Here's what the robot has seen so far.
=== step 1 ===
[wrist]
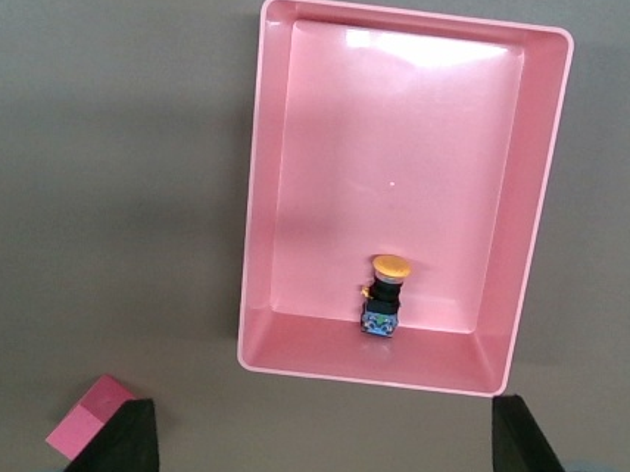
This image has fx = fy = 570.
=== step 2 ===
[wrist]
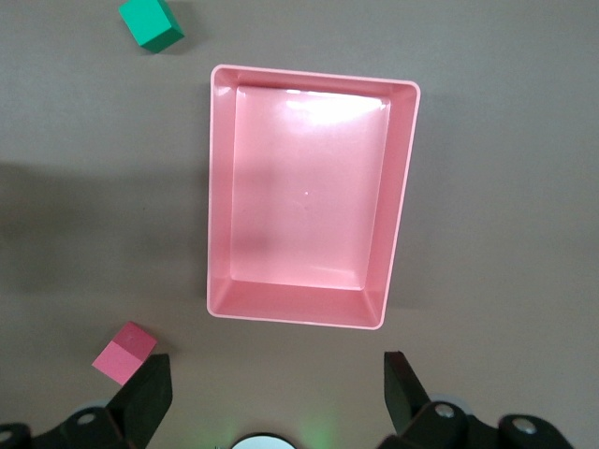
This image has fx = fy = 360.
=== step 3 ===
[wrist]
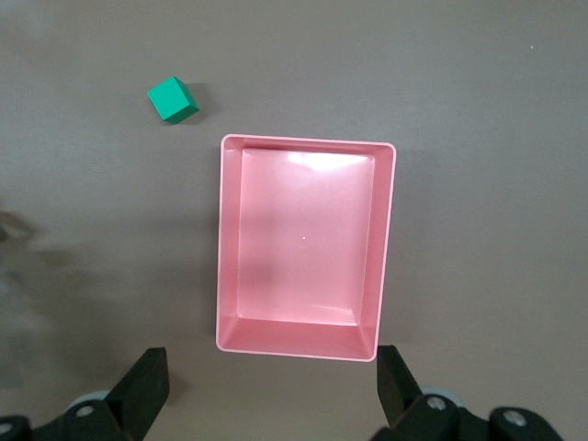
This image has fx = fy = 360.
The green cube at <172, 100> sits 54.2 centimeters from the camera.
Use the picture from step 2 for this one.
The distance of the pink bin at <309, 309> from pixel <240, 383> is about 22.9 centimeters.
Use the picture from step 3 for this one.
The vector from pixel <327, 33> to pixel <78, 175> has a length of 48.5 centimeters.
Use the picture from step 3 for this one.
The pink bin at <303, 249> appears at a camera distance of 61.5 centimeters.
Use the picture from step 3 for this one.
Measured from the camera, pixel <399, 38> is 56.2 centimeters away.
